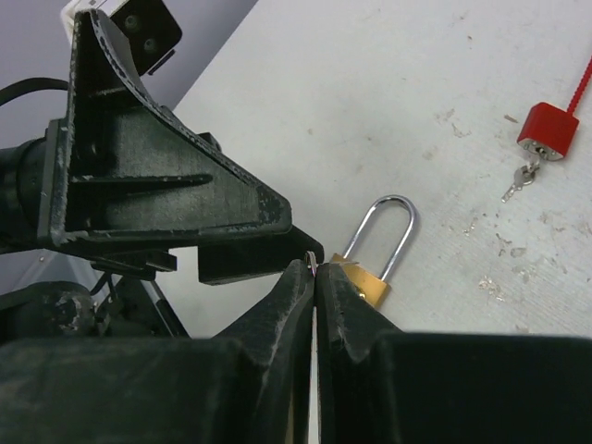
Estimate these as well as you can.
**At what distance from the camera does the spot at pixel (549, 252) appear?**
27.1 cm

**Which is at a greater distance from the camera, the spot at pixel (240, 252) or the spot at pixel (6, 297)?**
the spot at pixel (6, 297)

**What's the z-distance of the spot at pixel (541, 176) from the camera?**
29.0 cm

**Which has more distance from the camera: the spot at pixel (445, 31) or the spot at pixel (300, 55)?**
the spot at pixel (300, 55)

**Can you tell how far the spot at pixel (169, 305) is from the camera?**
45.8 cm

**I'd like to know the distance between the spot at pixel (541, 176) and the spot at pixel (240, 252).**
22.9 cm

